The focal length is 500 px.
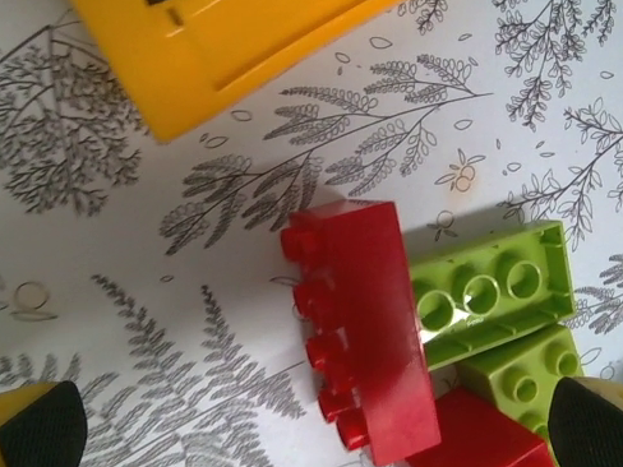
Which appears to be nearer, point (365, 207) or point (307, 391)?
point (365, 207)

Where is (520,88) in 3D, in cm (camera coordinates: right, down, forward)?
(6.9, -4.8, 16.3)

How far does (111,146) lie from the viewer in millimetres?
128

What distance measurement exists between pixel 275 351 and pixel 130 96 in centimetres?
8.4

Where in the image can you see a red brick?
[367,329]

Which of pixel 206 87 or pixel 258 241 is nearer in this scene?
pixel 206 87

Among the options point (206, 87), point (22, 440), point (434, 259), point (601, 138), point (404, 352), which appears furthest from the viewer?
point (601, 138)

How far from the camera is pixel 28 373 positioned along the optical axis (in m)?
0.127

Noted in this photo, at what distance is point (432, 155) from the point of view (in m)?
0.155

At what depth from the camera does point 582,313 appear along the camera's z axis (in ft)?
0.583

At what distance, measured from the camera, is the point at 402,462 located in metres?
0.146

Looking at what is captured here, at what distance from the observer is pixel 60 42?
122 mm

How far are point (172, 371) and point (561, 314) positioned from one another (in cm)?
12.1

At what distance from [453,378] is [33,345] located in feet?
0.406

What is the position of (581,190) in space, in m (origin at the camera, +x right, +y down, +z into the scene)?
(0.094, -0.015, 0.173)

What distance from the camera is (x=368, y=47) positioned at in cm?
14.6

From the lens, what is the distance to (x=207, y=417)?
0.141 meters

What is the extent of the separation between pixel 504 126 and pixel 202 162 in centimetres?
9.8
